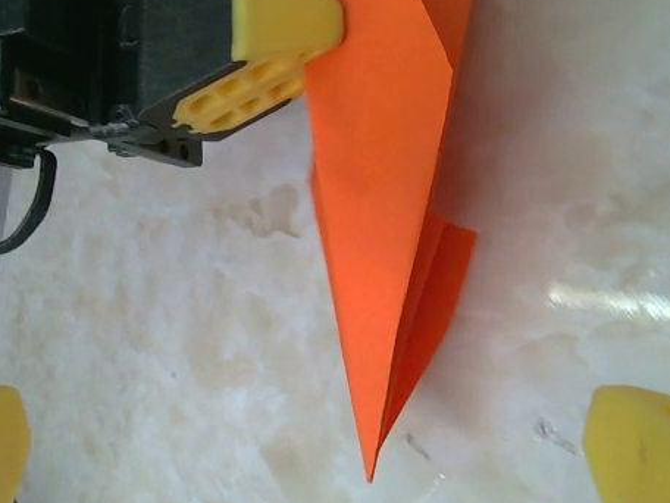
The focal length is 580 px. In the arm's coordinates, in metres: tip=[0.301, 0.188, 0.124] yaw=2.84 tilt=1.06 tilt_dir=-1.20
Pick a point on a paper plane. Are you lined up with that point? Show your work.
Paper plane: pixel (385, 161)
Where the gripper would land if it went straight down: (597, 394)
Offset right in the image ≈ -0.025 m
Offset up in the image ≈ 0.064 m
Image right, in the arm's axes = (cos(yaw), sin(yaw)) = (cos(2.84), sin(2.84)) = (-0.955, 0.297)
Image up, in the arm's axes = (-sin(yaw), cos(yaw)) = (-0.297, -0.955)
Move = offset right * image right + offset up * image up = -0.025 * (-0.955, 0.297) + 0.064 * (-0.297, -0.955) = (0.005, -0.069) m
Target = tip + move = (0.301, 0.188) + (0.005, -0.069) = (0.306, 0.119) m
Distance to move = sqrt(0.005^2 + (-0.069)^2) = 0.069 m
Lined up (within 0.02 m)? 0.069 >= 0.02, so no
